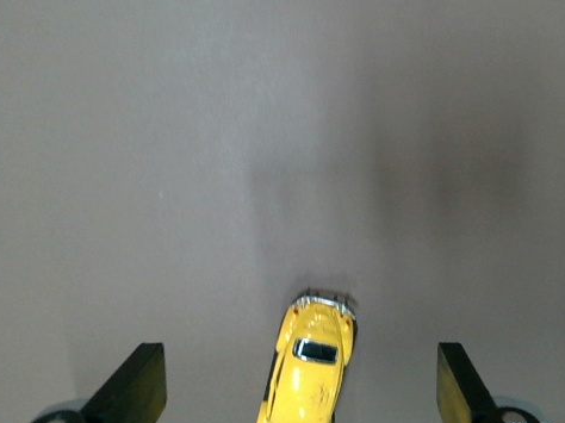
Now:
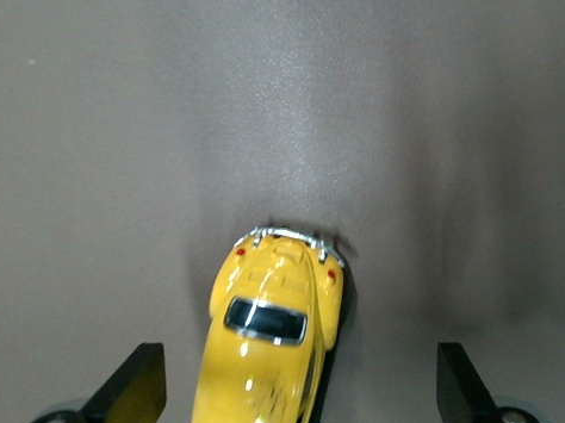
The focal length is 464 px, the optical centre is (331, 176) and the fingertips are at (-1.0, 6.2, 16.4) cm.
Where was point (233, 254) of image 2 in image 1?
[290, 312]
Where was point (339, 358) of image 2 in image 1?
[348, 370]
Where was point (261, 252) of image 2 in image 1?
[307, 311]
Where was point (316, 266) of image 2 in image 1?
[339, 318]
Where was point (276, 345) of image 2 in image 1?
[321, 365]
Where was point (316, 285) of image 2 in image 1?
[340, 329]
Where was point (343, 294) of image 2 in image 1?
[354, 333]
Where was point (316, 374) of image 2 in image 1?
[340, 381]
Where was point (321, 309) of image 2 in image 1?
[343, 343]
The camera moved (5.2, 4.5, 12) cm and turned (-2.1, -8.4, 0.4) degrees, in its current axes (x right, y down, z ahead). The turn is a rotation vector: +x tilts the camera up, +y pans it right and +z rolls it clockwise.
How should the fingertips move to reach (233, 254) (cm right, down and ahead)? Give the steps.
Match in image 1: (290, 312)
Lens distortion: small
Corrected for the turn = (290, 312) rotated by (2.1, 8.4, -0.4) degrees = (359, 293)
Disparity in x = 359 - 233 = 126 px
Pixels from centre = 359 - 331 = 28 px
Depth = (focal length * move right - pixels from centre * move ahead) / disparity = (464 * 5.2 - 28 * 12) / 126 = (2412.8 - 336) / 126 = 2076.8 / 126 = 16.5 cm
Right of the camera = (x - centre x) * depth / focal length = (233 - 331) * 16.5 / 464 = -3.5 cm
Down from the camera = (y - centre y) * depth / focal length = (254 - 176) * 16.5 / 464 = 2.8 cm
From the fingertips = (right, down, depth) - fingertips = (-3.5, 2.8, 16.5) - (-1.0, 6.2, 16.4) = (-2.5, -3.4, 0.1) cm
Between the fingers? no
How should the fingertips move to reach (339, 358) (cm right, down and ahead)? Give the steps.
Match in image 1: (348, 370)
Lens distortion: small
Corrected for the turn = (348, 370) rotated by (2.1, 8.4, -0.4) degrees = (418, 353)
Disparity in x = 418 - 339 = 79 px
Pixels from centre = 418 - 331 = 87 px
Depth = (focal length * move right - pixels from centre * move ahead) / disparity = (464 * 5.2 - 87 * 12) / 79 = (2412.8 - 1044) / 79 = 1368.8 / 79 = 17.3 cm
Right of the camera = (x - centre x) * depth / focal length = (339 - 331) * 17.3 / 464 = 0.3 cm
Down from the camera = (y - centre y) * depth / focal length = (358 - 176) * 17.3 / 464 = 6.8 cm
From the fingertips = (right, down, depth) - fingertips = (0.3, 6.8, 17.3) - (-1.0, 6.2, 16.4) = (1.3, 0.6, 0.9) cm
Between the fingers? maybe
